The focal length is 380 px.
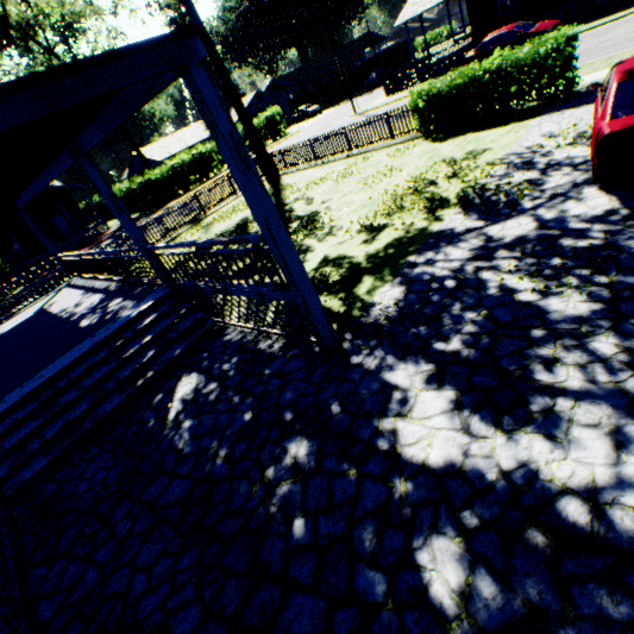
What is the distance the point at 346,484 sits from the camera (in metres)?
4.08

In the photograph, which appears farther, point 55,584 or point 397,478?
point 55,584

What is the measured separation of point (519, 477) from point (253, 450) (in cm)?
314

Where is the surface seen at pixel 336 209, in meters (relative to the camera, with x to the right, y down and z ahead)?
(0.62, -3.49, 12.45)

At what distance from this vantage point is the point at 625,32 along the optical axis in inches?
637

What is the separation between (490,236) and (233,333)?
5.44m

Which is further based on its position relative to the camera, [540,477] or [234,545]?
[234,545]

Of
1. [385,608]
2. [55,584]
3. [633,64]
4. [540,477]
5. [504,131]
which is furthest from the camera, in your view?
[504,131]

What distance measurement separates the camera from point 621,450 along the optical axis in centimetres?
327

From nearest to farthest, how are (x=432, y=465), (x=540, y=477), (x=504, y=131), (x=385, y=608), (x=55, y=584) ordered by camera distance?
(x=385, y=608) < (x=540, y=477) < (x=432, y=465) < (x=55, y=584) < (x=504, y=131)

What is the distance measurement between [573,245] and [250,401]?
18.2ft

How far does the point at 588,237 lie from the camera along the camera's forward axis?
5.86m

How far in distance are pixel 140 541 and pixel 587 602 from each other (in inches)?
178

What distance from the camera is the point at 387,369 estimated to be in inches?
208

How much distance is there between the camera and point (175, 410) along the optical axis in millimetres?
6608

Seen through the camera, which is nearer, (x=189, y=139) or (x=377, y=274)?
(x=377, y=274)

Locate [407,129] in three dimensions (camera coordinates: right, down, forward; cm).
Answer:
(393, -816, 1662)

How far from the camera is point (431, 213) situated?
29.7ft

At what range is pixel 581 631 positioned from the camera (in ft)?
8.17

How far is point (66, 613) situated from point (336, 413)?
147 inches

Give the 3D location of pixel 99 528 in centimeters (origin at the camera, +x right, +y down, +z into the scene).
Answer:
(-290, 282, 504)

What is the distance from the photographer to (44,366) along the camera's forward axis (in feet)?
27.0

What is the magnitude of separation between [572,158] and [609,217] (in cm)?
308
